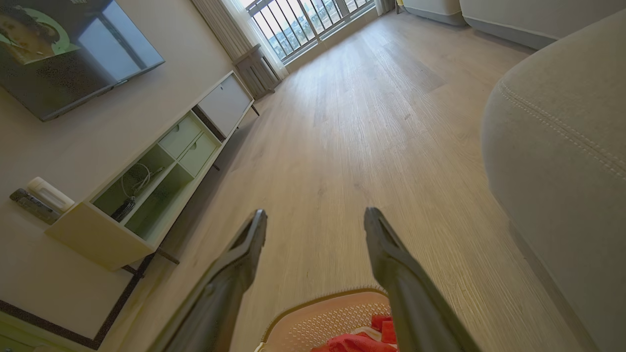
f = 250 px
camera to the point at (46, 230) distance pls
about 109.9 centimeters
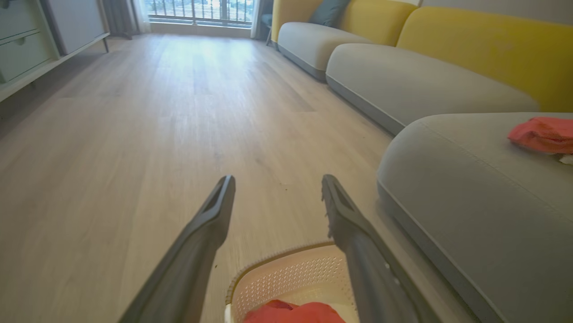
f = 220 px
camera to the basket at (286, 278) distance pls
about 48.0 centimeters
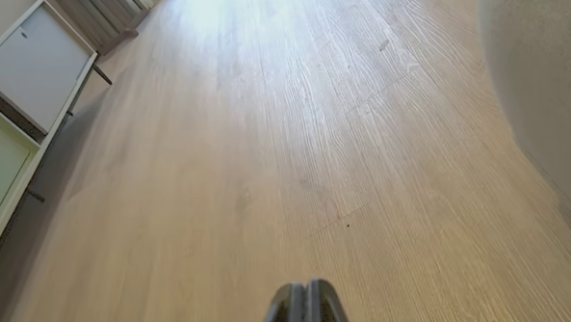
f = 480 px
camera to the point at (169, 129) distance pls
about 169.7 centimeters
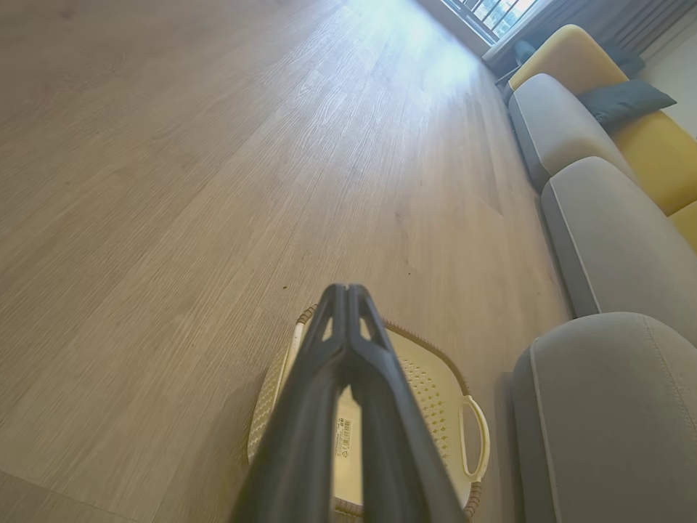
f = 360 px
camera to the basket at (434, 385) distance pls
about 57.7 centimeters
